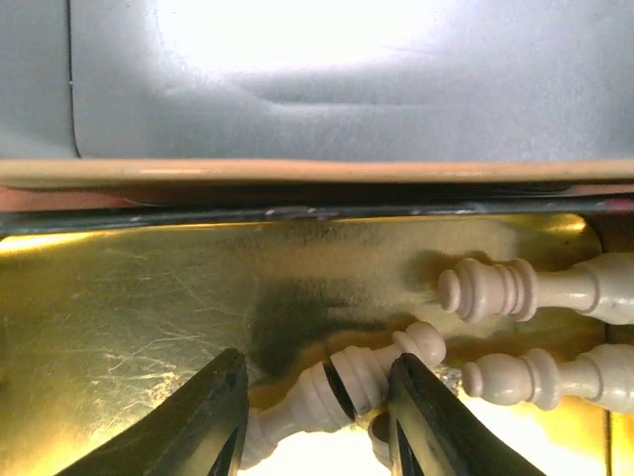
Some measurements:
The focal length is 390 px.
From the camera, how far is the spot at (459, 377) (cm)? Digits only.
10.5
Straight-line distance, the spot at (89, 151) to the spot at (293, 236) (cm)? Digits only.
6.0
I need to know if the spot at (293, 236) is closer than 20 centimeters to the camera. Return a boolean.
True
